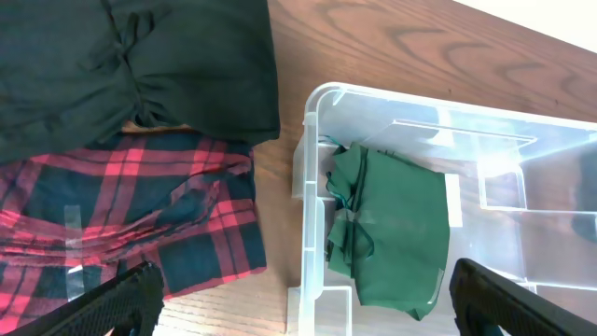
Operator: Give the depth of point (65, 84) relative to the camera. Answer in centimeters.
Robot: Approx. 28.4 cm
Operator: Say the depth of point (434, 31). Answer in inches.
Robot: Approx. 18.6 in
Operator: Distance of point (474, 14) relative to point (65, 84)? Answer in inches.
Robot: Approx. 23.1 in
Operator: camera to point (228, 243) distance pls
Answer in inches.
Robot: Approx. 12.1 in
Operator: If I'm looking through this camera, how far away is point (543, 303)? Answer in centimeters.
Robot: Approx. 6.3 cm
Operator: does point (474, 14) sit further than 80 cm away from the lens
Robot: No
